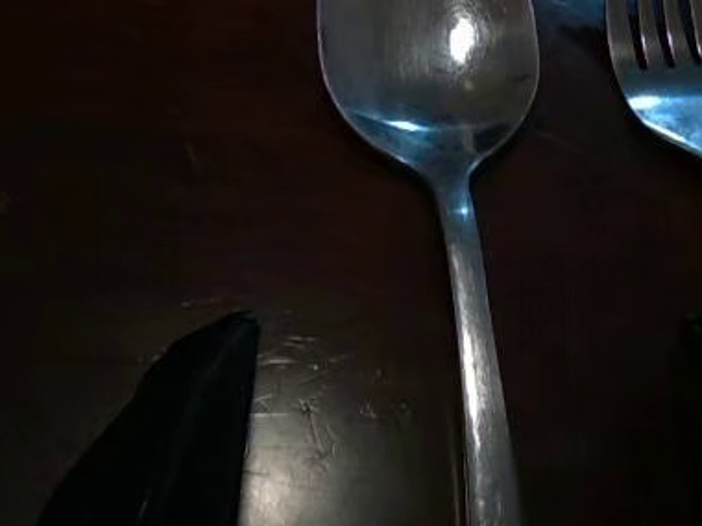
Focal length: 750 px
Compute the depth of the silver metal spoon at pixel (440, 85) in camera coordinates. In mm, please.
About 125 mm from the camera.
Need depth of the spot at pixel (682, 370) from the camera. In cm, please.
That's 10.2 cm.
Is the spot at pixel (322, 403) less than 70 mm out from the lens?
No
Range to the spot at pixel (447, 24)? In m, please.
It's about 0.128 m away.
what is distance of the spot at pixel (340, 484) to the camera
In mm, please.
Depth: 103 mm.
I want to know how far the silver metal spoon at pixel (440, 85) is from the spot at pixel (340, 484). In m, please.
Close to 0.066 m.
